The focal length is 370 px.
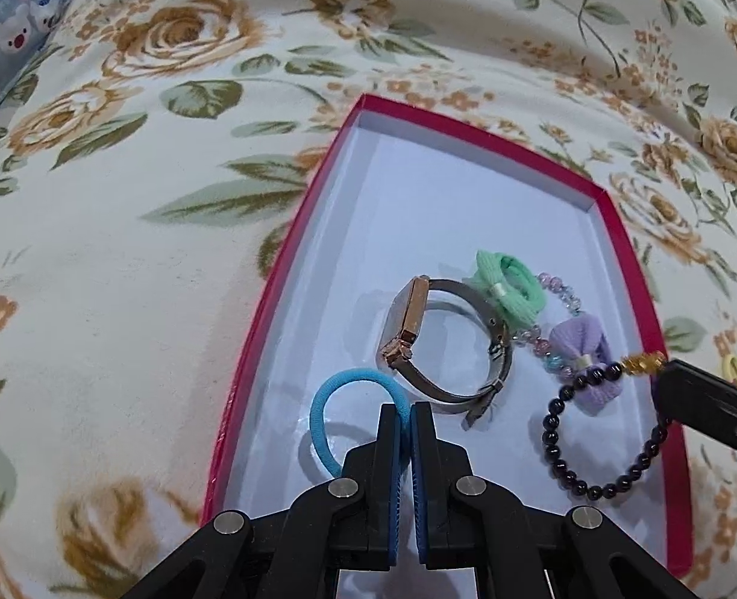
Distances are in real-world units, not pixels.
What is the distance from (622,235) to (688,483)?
0.590 feet

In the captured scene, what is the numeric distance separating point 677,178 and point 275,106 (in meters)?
0.506

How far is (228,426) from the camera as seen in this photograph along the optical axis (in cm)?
10.6

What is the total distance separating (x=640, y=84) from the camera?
0.369m

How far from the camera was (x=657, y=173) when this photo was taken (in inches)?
13.69

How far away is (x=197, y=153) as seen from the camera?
0.228 metres

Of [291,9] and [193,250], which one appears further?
[291,9]

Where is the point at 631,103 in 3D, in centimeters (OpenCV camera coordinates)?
(38.6, -30.9, 39.9)

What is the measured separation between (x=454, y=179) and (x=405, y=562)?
22.6cm

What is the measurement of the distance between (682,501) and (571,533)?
0.476 feet

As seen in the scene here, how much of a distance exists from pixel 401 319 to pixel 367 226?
0.243ft

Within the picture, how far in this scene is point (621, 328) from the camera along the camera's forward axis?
202mm

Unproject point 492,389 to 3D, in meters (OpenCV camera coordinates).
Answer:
(0.053, 0.039, 0.150)

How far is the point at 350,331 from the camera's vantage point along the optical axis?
0.162 meters

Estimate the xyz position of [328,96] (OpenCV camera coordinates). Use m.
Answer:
(-0.038, -0.176, 0.287)

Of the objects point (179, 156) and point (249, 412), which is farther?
point (179, 156)

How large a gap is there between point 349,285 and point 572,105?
394 mm

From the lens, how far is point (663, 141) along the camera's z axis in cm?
39.3

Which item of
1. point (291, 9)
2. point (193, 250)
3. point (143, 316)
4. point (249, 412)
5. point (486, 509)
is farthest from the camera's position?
point (291, 9)

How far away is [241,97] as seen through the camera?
0.275m

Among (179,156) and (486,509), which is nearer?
(486,509)

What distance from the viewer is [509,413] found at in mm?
155

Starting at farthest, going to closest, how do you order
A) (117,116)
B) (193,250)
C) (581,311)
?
(117,116) → (581,311) → (193,250)
